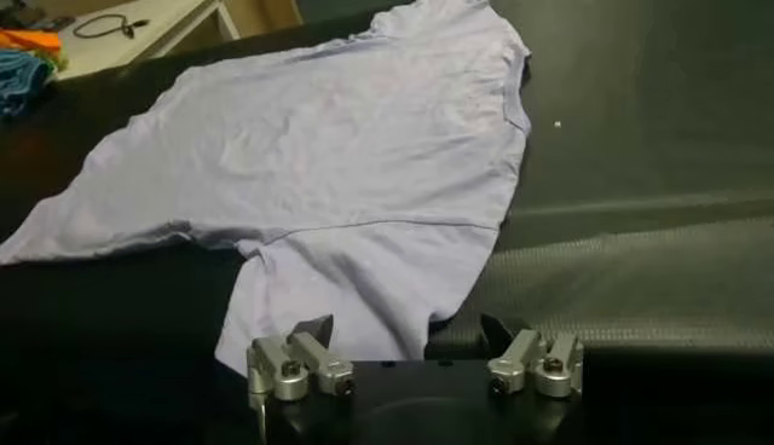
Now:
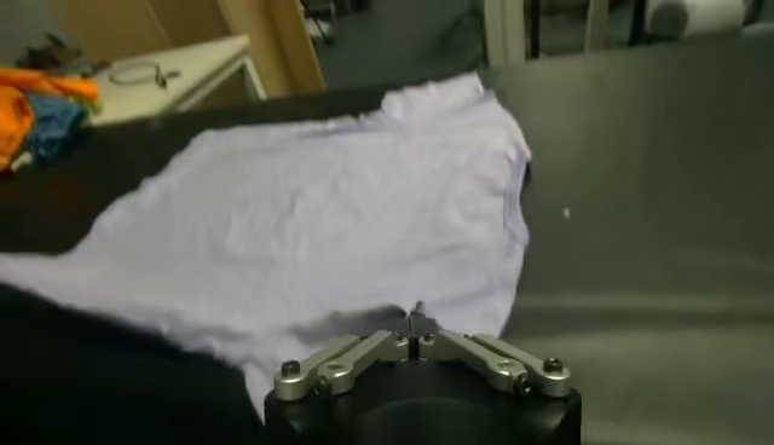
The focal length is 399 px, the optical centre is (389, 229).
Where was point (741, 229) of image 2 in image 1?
[745, 122]
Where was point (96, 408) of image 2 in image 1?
[82, 349]
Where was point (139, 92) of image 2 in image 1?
[105, 43]
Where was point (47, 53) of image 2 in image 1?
[9, 14]
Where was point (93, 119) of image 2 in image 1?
[57, 73]
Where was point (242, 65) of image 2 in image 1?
[215, 11]
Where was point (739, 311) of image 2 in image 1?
[740, 202]
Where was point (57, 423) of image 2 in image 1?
[45, 366]
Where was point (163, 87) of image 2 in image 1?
[131, 37]
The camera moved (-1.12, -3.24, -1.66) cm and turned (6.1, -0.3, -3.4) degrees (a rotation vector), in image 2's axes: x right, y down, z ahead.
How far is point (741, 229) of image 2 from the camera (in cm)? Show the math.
Same point in image 1: (745, 122)
Lens distortion: small
Corrected for the turn = (745, 122) rotated by (-6.1, 0.3, 3.4) degrees = (746, 187)
Shift in y = 187 - 229 = -42 px
Pixels from centre = 187 - 229 = -42 px
Depth = (focal length · move down - pixels from centre · move ahead) / shift = (399 · (-3.24) - (-42) · (-1.66)) / (-42) = (-1292.76 - 69.72) / (-42) = -1362.48 / (-42) = 32.4 cm
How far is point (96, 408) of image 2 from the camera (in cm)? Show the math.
Same point in image 1: (82, 349)
Lens distortion: small
Corrected for the turn = (82, 349) rotated by (-6.1, 0.3, 3.4) degrees = (66, 377)
Shift in y = 377 - 408 = -31 px
Pixels from centre = 377 - 229 = 148 px
Depth = (focal length · move down - pixels from centre · move ahead) / shift = (399 · (-3.24) - 148 · (-1.66)) / (-31) = (-1292.76 - (-245.68)) / (-31) = -1047.08 / (-31) = 33.8 cm
